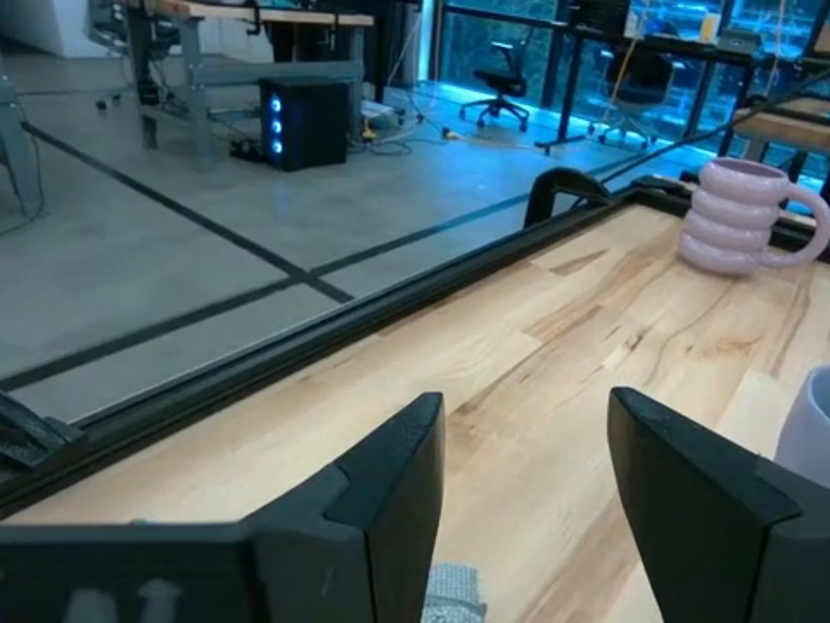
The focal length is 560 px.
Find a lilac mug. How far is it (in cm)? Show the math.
Position in the image: (734, 213)
Edges: (693, 207), (828, 241)
Size in pixels = √((828 − 693)² + (241 − 207)²) = 139 px
Real size ≈ 14.6 cm
Depth = focal length × real size / size in pixels = 560 × 14.6 / 139 = 58.8 cm
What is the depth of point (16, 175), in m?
2.339
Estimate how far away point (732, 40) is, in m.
3.503
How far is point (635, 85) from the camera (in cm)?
420.5
